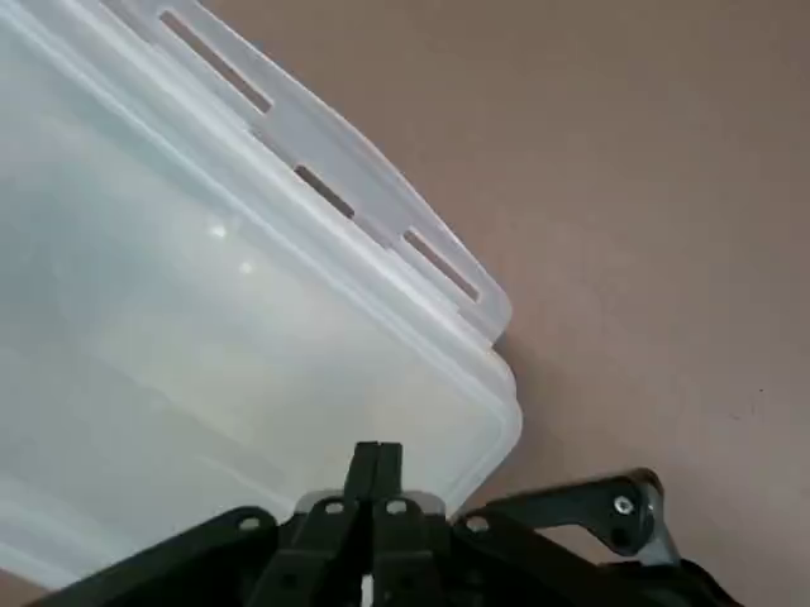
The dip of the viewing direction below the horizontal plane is 72 degrees.
